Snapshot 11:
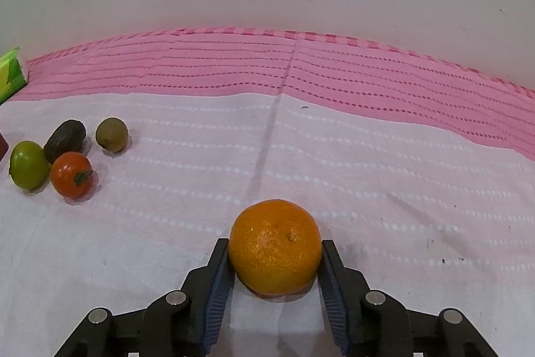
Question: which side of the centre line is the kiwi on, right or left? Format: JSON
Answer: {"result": "left"}

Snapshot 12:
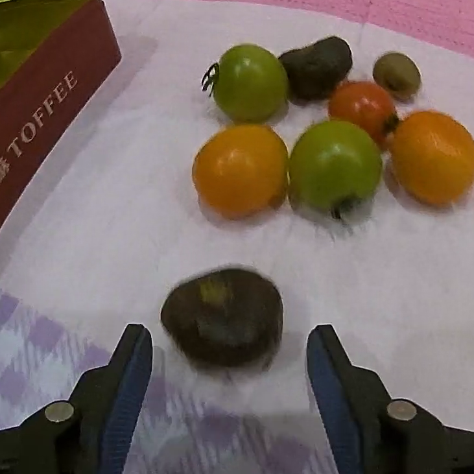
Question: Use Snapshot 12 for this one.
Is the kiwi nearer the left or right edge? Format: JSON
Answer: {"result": "right"}

